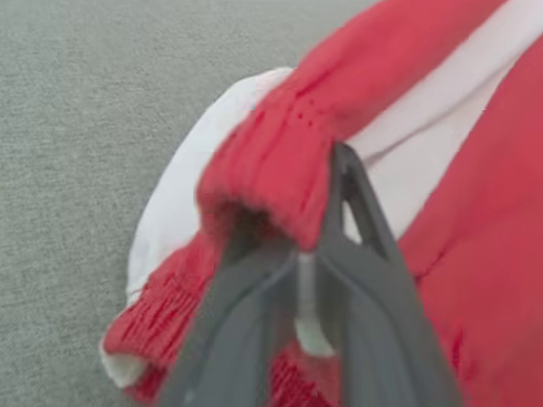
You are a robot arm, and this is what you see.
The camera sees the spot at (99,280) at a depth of 19.8 centimeters.
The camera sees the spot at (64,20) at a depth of 31.8 centimeters.
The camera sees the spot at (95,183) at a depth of 22.8 centimeters.
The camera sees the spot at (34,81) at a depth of 26.5 centimeters.
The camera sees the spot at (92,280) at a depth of 19.8 centimeters.
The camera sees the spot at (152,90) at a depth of 28.2 centimeters.
